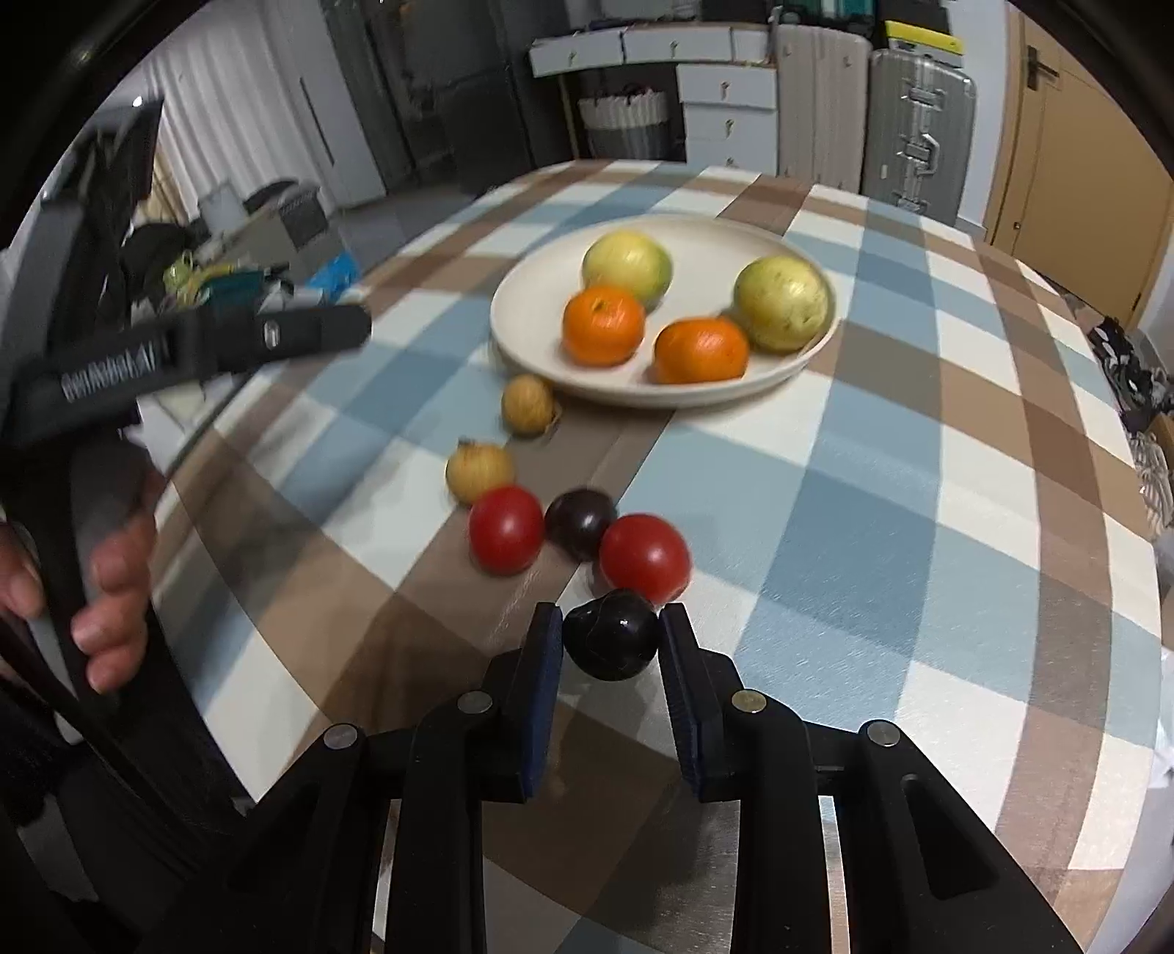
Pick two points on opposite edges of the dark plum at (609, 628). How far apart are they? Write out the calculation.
Actual size ≈ 2.4 cm
Opposite edges: (595, 599), (633, 676)
Size in pixels = √((633 − 595)² + (676 − 599)²) = 86 px
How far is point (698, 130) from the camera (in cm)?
129.2
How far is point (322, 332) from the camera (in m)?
0.108
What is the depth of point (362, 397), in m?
0.252
